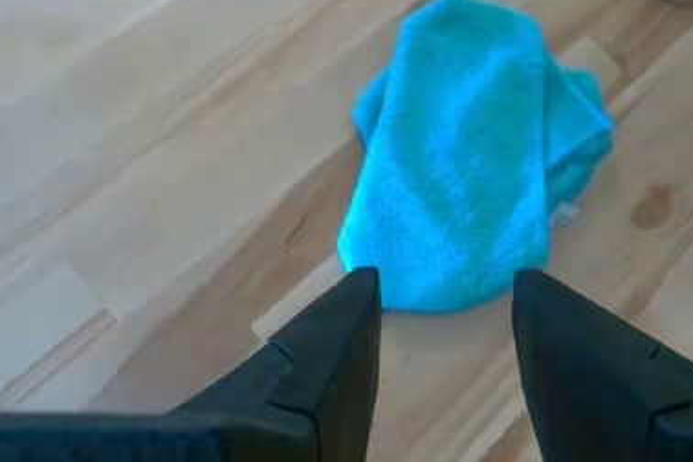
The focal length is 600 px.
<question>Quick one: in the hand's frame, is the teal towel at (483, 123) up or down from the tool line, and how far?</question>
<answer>2.1cm down.</answer>
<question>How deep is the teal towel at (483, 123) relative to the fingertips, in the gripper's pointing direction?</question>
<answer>23.2cm.</answer>
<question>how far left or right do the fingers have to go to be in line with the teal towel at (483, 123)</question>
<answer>3.6cm right.</answer>
